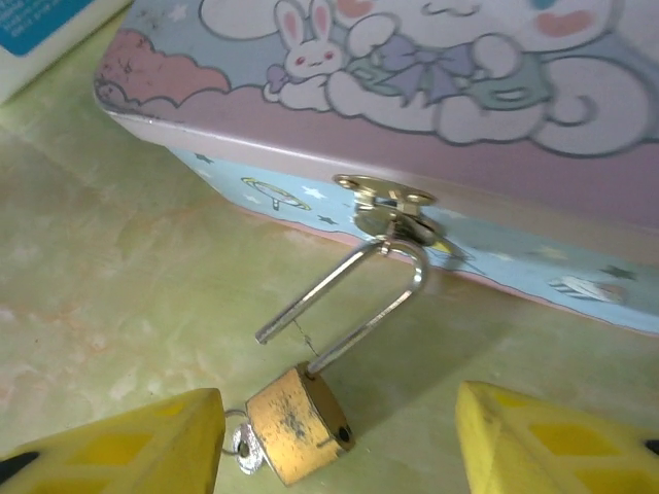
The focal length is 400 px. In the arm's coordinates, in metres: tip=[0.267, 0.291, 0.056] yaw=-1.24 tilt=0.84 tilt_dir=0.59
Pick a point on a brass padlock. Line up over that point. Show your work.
Brass padlock: at (300, 424)
Where the gripper would land: (377, 402)
Gap right in the picture: about -0.021 m
Gap up in the picture: about -0.006 m
Picture right, in the arm's axes = (cos(yaw), sin(yaw)) = (cos(-1.24), sin(-1.24)) = (0.325, -0.946)
Picture up, in the arm's axes = (-sin(yaw), cos(yaw)) = (0.946, 0.325)
Move = gap right * picture right + gap up * picture up = -0.021 * (0.325, -0.946) + (-0.006) * (0.946, 0.325) = (-0.013, 0.018) m
Target = tip + move = (0.267, 0.291) + (-0.013, 0.018) = (0.254, 0.309) m
Distance to move = sqrt((-0.013)^2 + 0.018^2) = 0.022 m
Lined up before moving (within 0.02 m)? 0.022 >= 0.02, so no
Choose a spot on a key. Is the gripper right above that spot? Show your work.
Key: at (245, 446)
Where the gripper would land: (377, 402)
Gap right in the picture: about -0.048 m
Gap up in the picture: about -0.013 m
Picture right, in the arm's axes = (cos(yaw), sin(yaw)) = (cos(-1.24), sin(-1.24)) = (0.325, -0.946)
Picture up, in the arm's axes = (-sin(yaw), cos(yaw)) = (0.946, 0.325)
Move = gap right * picture right + gap up * picture up = -0.048 * (0.325, -0.946) + (-0.013) * (0.946, 0.325) = (-0.028, 0.041) m
Target = tip + move = (0.267, 0.291) + (-0.028, 0.041) = (0.239, 0.332) m
Distance to move = sqrt((-0.028)^2 + 0.041^2) = 0.050 m
Lined up (within 0.02 m)? 0.050 >= 0.02, so no
